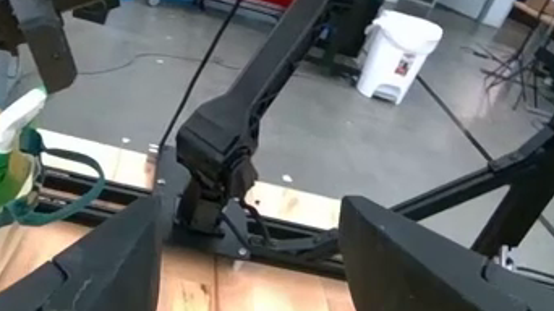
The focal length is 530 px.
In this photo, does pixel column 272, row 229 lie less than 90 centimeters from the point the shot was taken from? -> yes
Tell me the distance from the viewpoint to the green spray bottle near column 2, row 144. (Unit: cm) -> approximately 44.8 centimeters
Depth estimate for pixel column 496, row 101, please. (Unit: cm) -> approximately 502.2 centimeters
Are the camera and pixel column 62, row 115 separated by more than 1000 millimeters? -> yes
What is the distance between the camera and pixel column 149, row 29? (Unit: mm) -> approximately 3680 millimeters
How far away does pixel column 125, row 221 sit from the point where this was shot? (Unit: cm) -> approximately 9.0 centimeters
